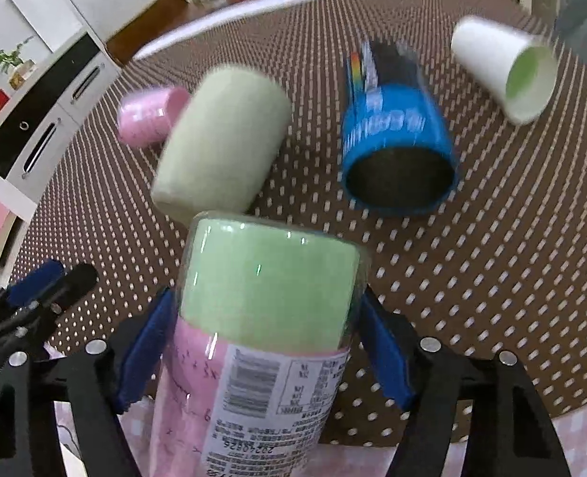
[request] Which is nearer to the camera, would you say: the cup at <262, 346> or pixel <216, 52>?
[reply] The cup at <262, 346> is closer to the camera.
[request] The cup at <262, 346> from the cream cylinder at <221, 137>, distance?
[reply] It comes to 13.2 cm.
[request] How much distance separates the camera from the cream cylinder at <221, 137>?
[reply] It's 16.5 cm away.
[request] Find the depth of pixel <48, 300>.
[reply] It's about 11.6 cm away.
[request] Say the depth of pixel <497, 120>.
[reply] Depth: 18.5 cm.
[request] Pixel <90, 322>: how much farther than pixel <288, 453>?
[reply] Around 13.1 cm deeper.
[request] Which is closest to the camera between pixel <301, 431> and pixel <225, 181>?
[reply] The closer one is pixel <301, 431>.
